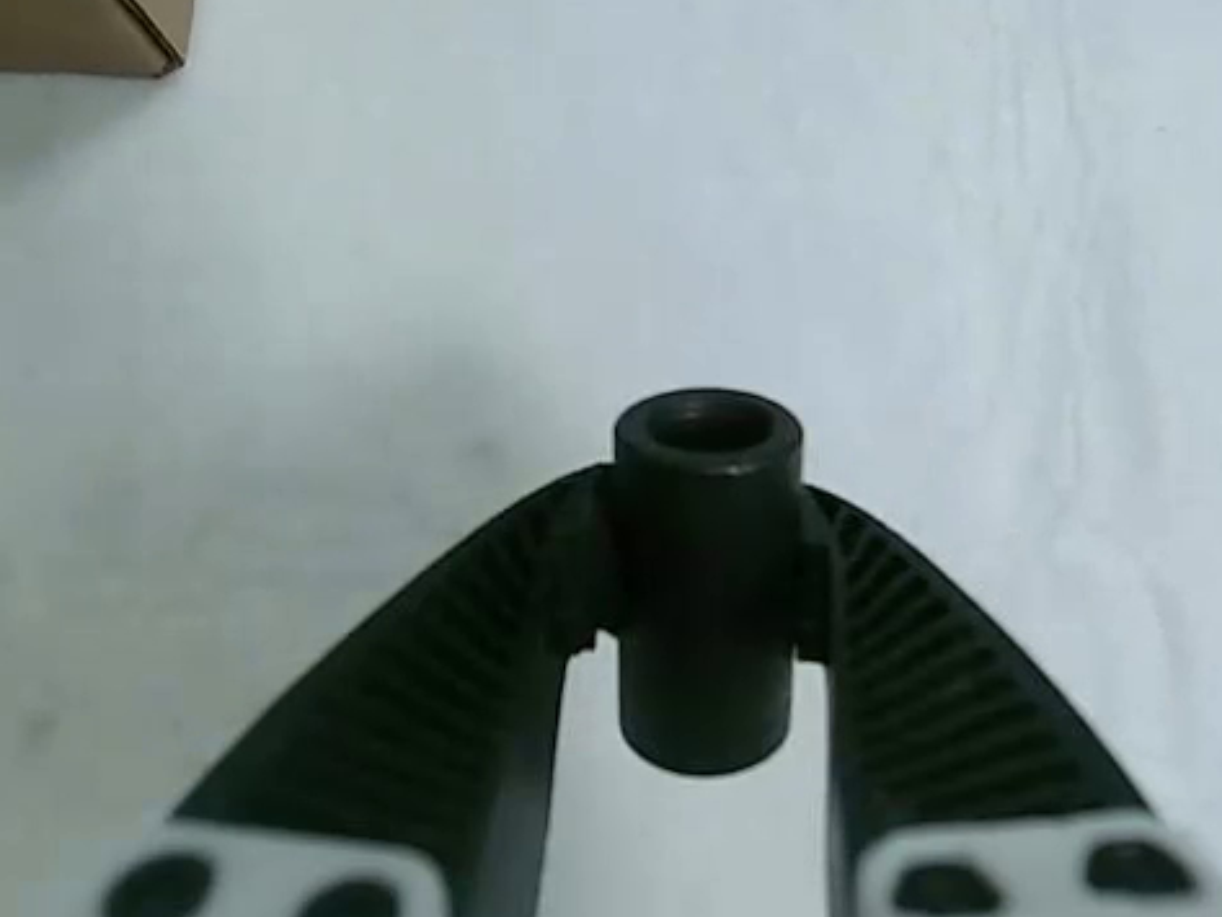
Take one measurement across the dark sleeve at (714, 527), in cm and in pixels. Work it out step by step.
Actual span ≈ 4.4 cm
Endpoints: (709, 388), (725, 772)
Apparent span = √((725 - 709)² + (772 - 388)²) = 384 px
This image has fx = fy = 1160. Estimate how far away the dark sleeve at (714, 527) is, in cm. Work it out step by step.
Distance = focal length · actual span / apparent span = 1160 · 4.4 / 384 = 13.3 cm
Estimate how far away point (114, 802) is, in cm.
16.7
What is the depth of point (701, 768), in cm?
13.3
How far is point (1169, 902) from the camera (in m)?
0.073
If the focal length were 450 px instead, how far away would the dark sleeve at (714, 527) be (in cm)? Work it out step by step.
Distance = focal length · actual span / apparent span = 450 · 4.4 / 384 = 5.2 cm
